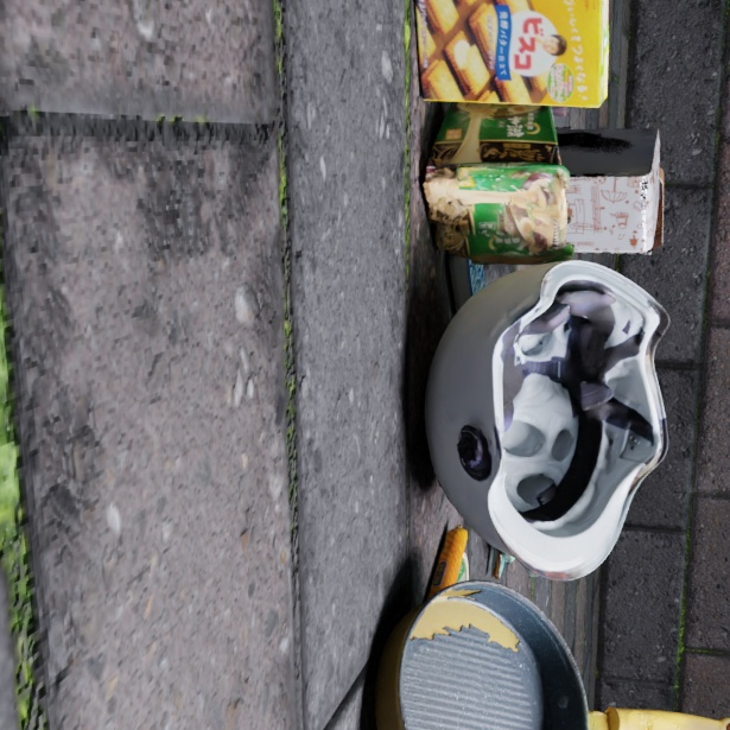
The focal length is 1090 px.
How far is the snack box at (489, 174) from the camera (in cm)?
88.9
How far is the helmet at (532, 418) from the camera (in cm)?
91.9
